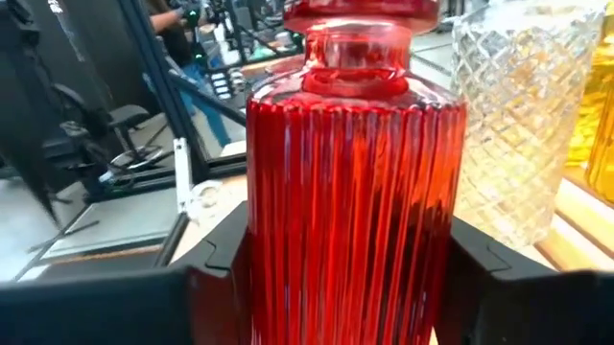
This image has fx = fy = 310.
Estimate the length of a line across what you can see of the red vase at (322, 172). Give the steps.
Physical size ≈ 5.0 cm
Endpoints: (247, 172), (458, 172)
Size in pixels = 458 − 247 = 211 px
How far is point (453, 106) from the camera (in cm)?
6.8
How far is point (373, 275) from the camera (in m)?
0.073
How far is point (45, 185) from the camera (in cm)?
255.4
